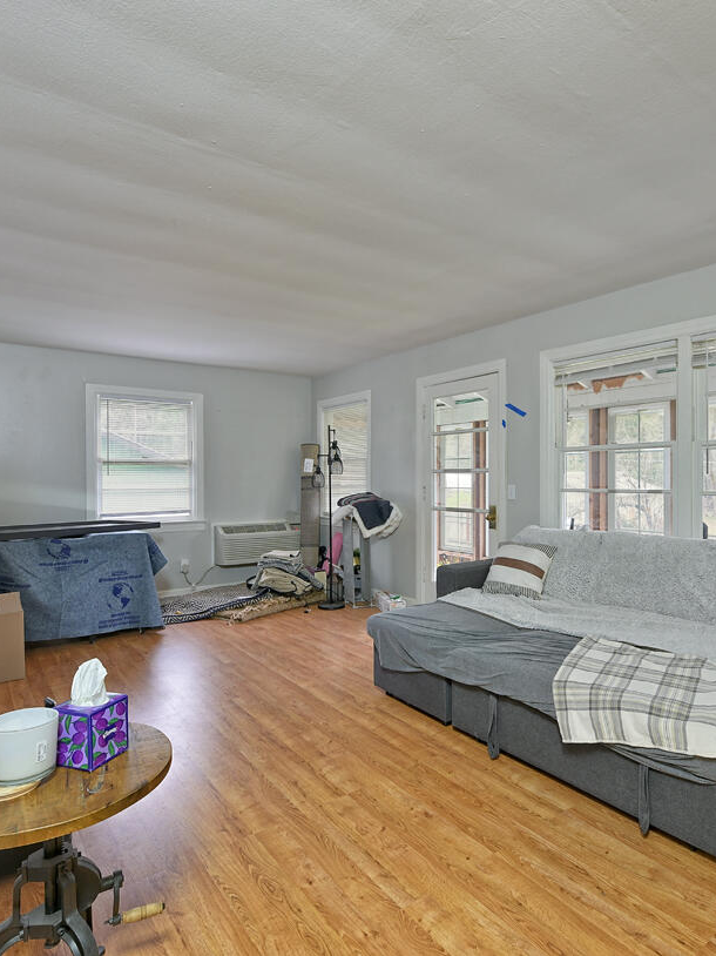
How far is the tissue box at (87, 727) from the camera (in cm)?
129.3
